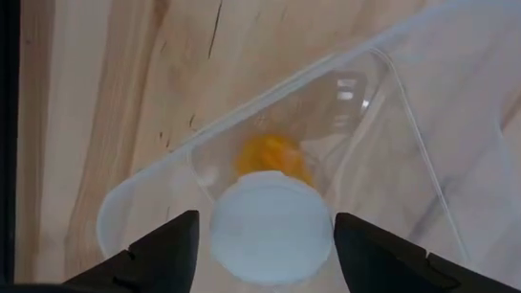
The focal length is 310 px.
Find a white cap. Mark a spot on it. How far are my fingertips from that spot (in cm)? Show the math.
Where the fingertips would meet: pixel (274, 230), depth ≈ 11.0 cm
White cap: pixel (271, 230), depth ≈ 9.8 cm
Forward = object depth - fingertip depth = 9.8 - 11.0 = -1.2 cm
Right of the fingertips ≈ -0.2 cm
Down from the fingertips ≈ -0.2 cm
Straight-line distance = √(forward² + right² + down²) = √((-1.2)² + (-0.2)² + (-0.2)²) = 1.2 cm
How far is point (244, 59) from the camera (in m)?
0.146
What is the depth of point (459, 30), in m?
0.138
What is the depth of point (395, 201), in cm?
17.5
